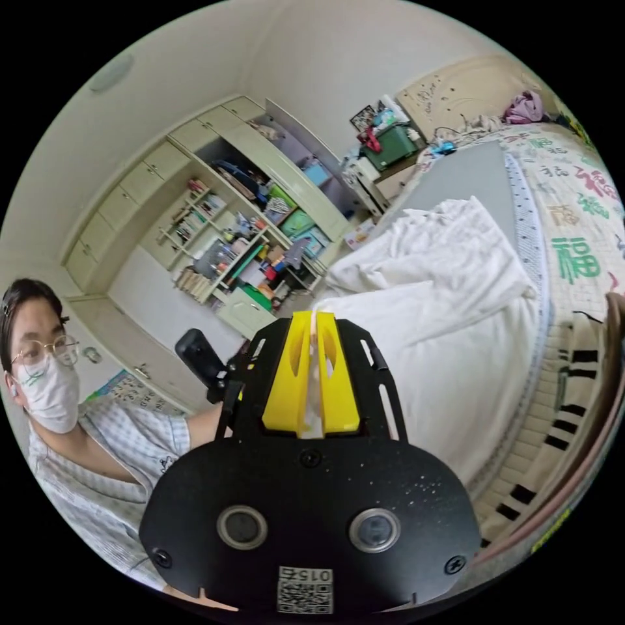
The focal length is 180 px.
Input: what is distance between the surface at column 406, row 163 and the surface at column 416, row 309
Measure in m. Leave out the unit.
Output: 2.39
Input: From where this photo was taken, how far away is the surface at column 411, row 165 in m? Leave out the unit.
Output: 1.47
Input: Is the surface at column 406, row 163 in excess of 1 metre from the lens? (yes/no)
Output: yes
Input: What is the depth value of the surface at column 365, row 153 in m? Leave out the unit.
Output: 1.93
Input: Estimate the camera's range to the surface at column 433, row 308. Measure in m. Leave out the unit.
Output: 0.30
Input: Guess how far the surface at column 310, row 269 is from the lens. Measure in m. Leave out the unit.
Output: 3.05
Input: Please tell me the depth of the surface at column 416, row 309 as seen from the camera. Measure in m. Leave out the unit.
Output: 0.33
